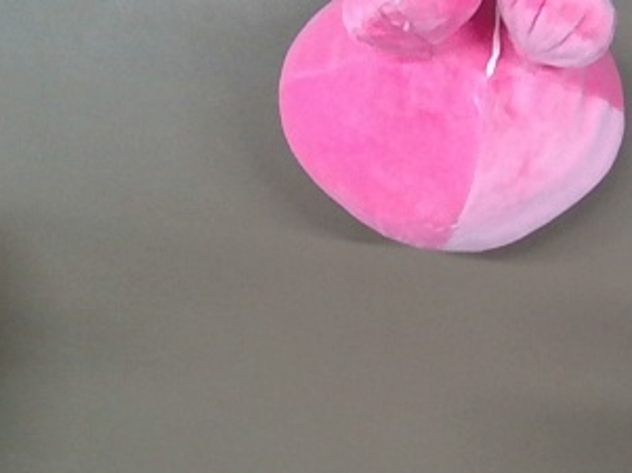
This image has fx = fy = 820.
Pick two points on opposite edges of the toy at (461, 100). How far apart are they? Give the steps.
Physical span ~ 18.0 cm
Endpoints: (279, 87), (623, 112)
Apparent span = sqrt((623 - 279)**2 + (112 - 87)**2) = 345 px
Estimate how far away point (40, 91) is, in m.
0.511
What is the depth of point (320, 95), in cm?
40.4
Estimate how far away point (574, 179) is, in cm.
41.9
